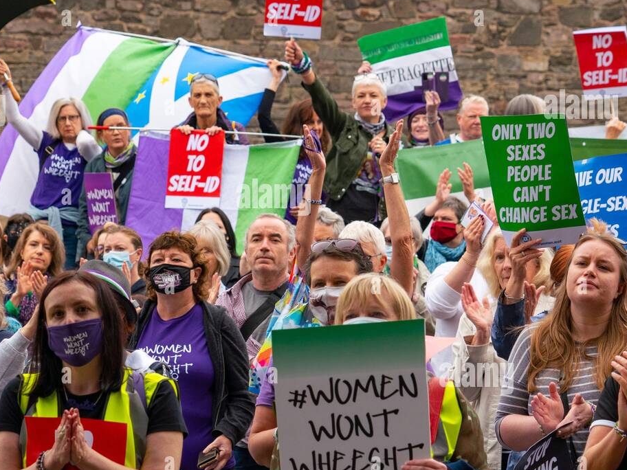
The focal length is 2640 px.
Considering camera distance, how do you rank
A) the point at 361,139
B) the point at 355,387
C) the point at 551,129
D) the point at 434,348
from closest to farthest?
the point at 355,387
the point at 434,348
the point at 551,129
the point at 361,139

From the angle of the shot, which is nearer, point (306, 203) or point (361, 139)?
point (306, 203)

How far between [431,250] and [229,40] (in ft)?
52.0

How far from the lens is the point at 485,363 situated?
1131cm

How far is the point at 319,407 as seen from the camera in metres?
8.42

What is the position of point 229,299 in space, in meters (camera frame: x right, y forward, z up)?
(-0.42, 13.13, -0.32)

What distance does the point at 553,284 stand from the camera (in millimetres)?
12676

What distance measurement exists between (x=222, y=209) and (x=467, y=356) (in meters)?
8.30

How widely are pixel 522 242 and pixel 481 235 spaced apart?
1099mm

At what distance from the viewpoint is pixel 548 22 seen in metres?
33.2

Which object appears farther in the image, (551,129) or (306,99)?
(306,99)

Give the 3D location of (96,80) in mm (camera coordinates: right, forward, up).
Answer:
(-1951, 23674, 1394)

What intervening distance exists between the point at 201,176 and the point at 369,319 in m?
10.1

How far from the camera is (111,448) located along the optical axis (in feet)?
28.5

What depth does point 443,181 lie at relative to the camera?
58.3ft

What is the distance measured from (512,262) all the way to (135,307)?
2230mm

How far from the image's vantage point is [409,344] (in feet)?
27.3

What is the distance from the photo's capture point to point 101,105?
23.3 meters

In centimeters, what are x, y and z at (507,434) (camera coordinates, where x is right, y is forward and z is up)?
(73, 1001, -76)

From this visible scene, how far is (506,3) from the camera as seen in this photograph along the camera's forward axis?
33.1m

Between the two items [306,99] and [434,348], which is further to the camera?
[306,99]

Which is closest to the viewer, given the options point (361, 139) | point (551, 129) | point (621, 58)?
point (551, 129)

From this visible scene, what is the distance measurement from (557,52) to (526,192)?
69.3 feet
